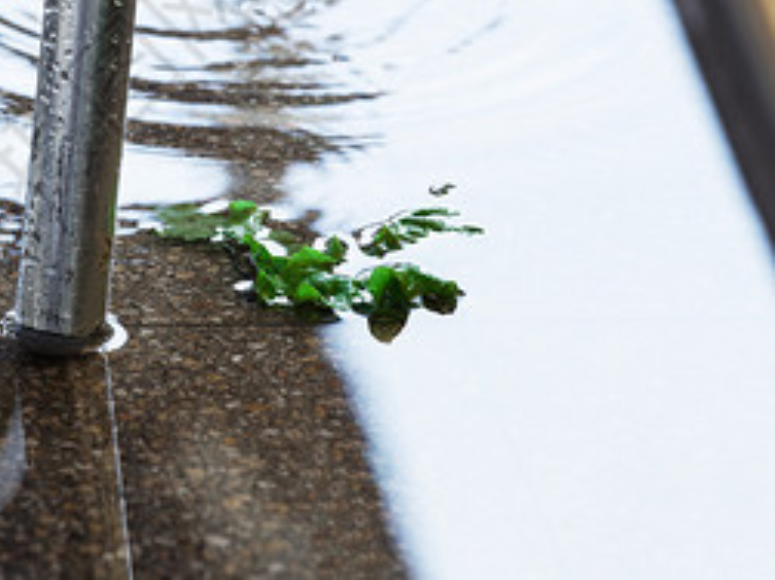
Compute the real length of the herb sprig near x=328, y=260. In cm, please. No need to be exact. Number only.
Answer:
9
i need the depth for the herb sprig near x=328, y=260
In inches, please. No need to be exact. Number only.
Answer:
32
